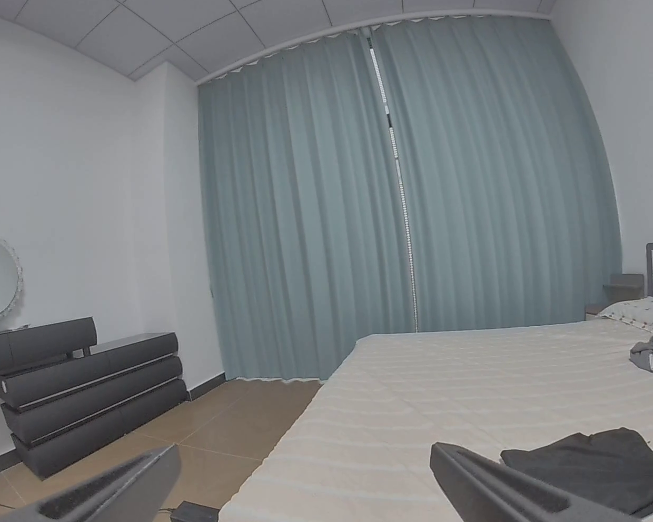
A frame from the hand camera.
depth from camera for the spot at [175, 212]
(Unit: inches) Roughly 78.0 inches
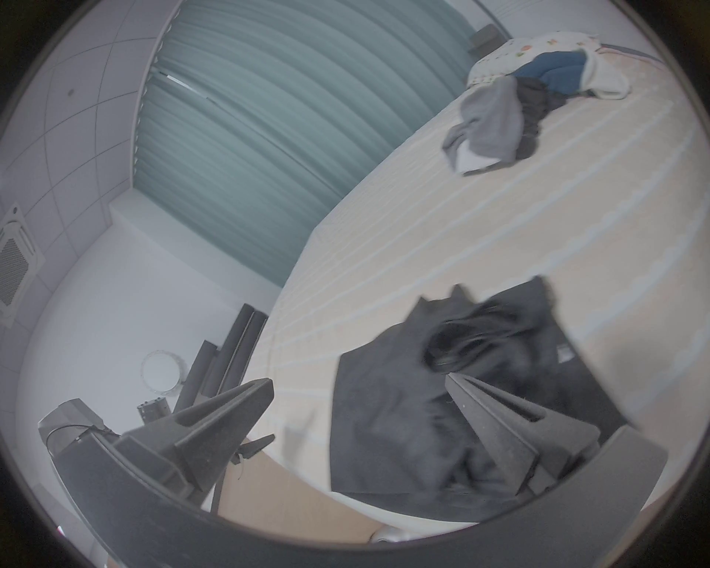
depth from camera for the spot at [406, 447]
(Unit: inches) Roughly 5.7 inches
